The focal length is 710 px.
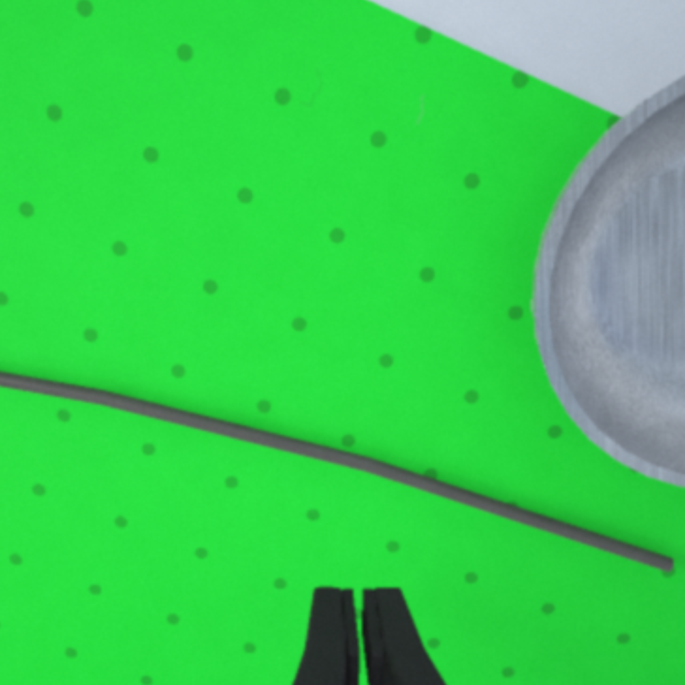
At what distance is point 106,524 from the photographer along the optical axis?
0.21 m

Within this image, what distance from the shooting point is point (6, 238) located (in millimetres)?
184

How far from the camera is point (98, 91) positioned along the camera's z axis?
6.89 inches

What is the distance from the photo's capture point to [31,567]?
210 millimetres

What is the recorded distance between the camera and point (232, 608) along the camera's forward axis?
21.3 cm

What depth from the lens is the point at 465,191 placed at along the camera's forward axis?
0.18m

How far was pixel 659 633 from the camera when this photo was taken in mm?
214

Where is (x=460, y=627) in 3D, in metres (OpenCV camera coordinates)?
(0.036, 0.087, 0.214)

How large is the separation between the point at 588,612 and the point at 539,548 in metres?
0.03

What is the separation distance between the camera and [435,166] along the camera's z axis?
0.18 m

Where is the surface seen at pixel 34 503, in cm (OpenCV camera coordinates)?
(-9.0, 4.7, 20.4)

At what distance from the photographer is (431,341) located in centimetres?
19.1

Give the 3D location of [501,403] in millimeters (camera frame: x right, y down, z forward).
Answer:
(43, 17, 196)
